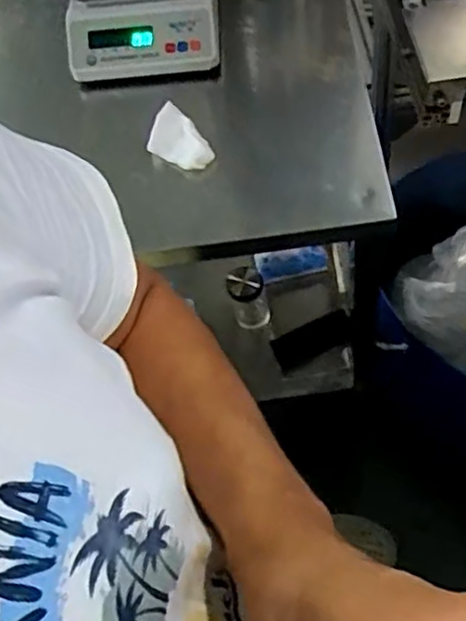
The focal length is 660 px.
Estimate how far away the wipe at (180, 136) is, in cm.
80.6
